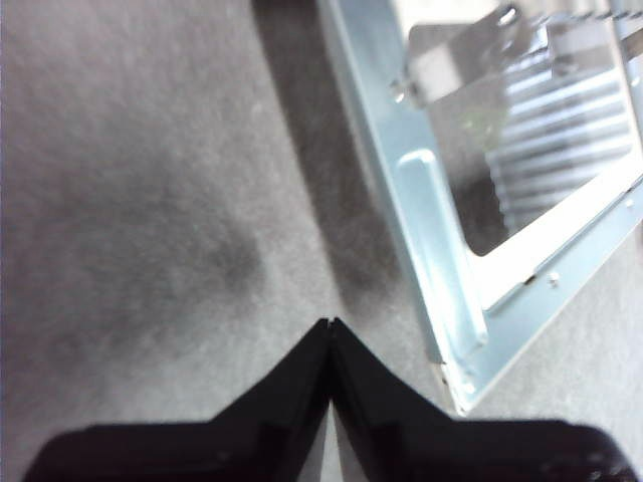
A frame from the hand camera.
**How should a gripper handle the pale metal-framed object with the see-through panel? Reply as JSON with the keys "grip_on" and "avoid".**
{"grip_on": "the rigid outer frame", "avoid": "pressing on the see-through panel"}

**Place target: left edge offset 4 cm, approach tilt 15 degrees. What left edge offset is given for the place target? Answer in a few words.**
4 cm

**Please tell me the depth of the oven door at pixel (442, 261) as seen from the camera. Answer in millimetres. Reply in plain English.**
The oven door at pixel (442, 261) has a depth from the camera of 153mm.

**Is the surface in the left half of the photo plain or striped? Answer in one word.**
Plain

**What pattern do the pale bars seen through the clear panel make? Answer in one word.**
Stripes

